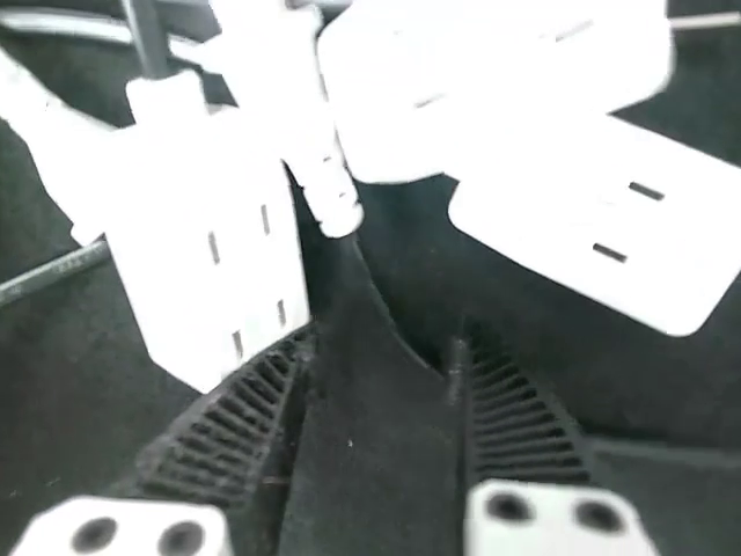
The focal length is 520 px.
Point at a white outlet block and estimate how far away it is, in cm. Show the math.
Pixel: (603, 205)
Opposite edges: (566, 285), (639, 127)
Apparent span = √((639 − 566)² + (285 − 127)²) = 174 px
True span ≈ 3.0 cm
Depth = focal length × true span / apparent span = 520 × 3.0 / 174 = 9.0 cm
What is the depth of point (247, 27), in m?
0.086
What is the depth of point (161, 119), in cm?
8.1
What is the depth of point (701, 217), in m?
0.092
